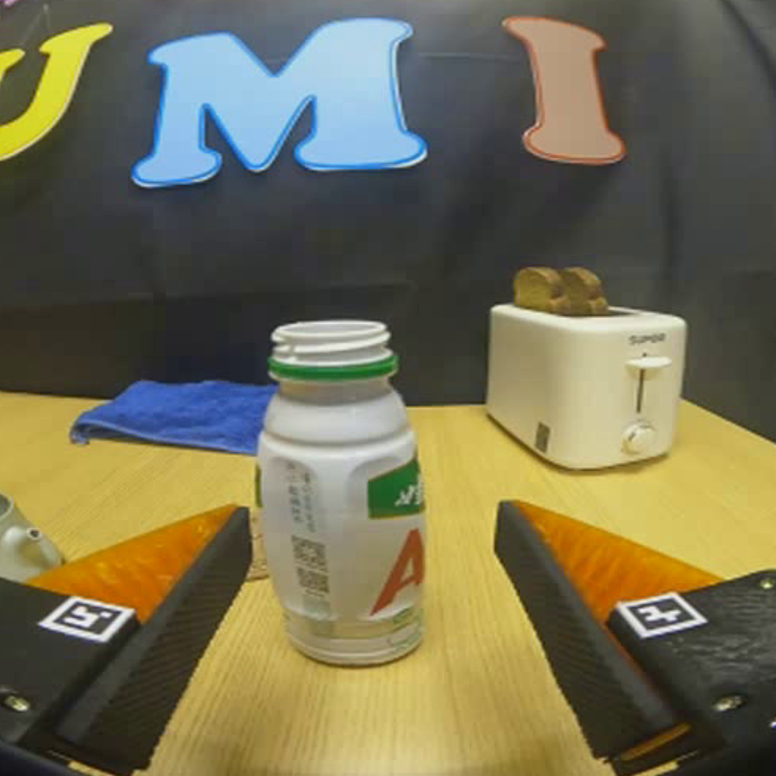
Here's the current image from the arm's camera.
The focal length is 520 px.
With the origin at the bottle at (337, 446) and x increasing to the right in the image, is the toaster at (582, 370)'s x coordinate positive or negative? -> Positive
Making a two-panel strip of the toaster at (582, 370) and the bottle at (337, 446) arranged as they are in the photo, which panel goes on the left, the bottle at (337, 446) or the toaster at (582, 370)? -> The bottle
